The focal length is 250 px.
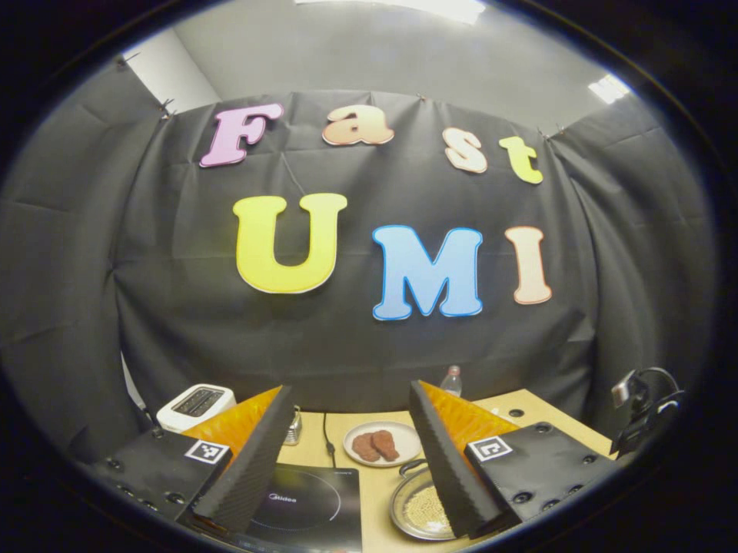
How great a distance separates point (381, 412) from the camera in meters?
0.71

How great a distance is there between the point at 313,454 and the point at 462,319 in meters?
0.64

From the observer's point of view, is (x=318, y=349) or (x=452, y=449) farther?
(x=318, y=349)

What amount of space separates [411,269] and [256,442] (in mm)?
705

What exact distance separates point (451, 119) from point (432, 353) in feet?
3.62

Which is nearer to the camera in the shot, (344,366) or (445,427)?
(445,427)

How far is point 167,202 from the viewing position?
0.62 metres

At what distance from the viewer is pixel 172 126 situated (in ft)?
2.15

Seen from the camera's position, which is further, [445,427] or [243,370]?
[243,370]

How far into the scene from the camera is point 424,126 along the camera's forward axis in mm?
816

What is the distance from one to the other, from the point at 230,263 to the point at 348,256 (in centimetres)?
36.7

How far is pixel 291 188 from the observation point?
0.72m

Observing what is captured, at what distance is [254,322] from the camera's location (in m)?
0.67

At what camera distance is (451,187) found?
2.590ft

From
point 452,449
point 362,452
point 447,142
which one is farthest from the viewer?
point 447,142

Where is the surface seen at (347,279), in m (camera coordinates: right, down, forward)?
(-0.062, 0.009, 0.726)

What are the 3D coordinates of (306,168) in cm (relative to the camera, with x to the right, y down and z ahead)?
(-20.2, -41.5, 73.4)

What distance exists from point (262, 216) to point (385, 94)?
867 millimetres

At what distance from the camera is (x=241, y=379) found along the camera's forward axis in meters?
0.66

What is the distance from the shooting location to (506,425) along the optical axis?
0.08 meters

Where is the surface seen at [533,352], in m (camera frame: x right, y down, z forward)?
(0.650, 0.330, 0.758)

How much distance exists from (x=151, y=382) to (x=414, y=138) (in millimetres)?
1488

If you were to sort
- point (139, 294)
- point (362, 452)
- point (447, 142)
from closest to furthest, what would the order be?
point (362, 452)
point (139, 294)
point (447, 142)
